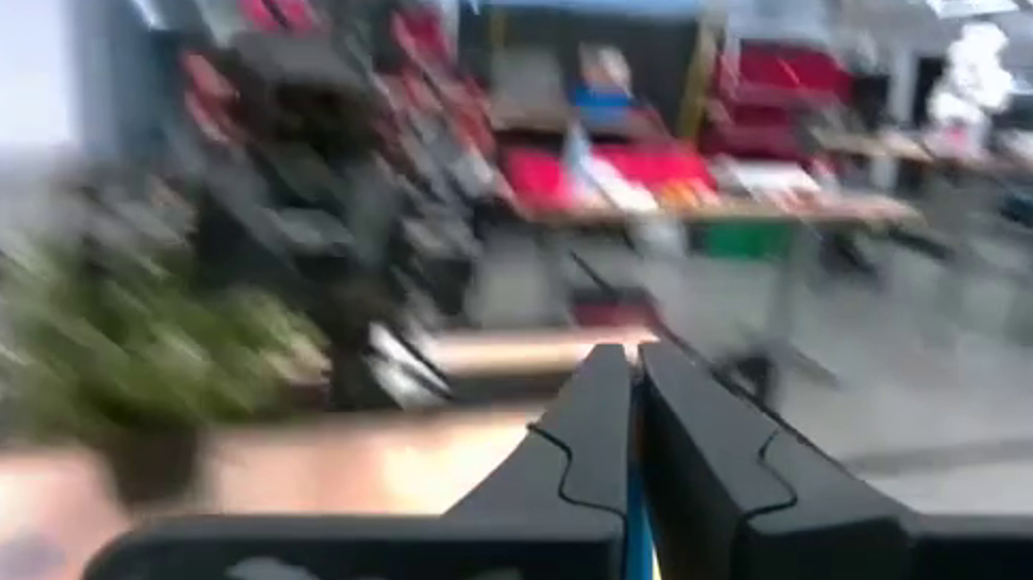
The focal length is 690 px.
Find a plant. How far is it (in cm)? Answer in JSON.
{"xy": [122, 355], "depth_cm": 41.6}
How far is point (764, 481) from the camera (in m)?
0.063
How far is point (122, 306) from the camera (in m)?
0.419
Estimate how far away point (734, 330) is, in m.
3.343
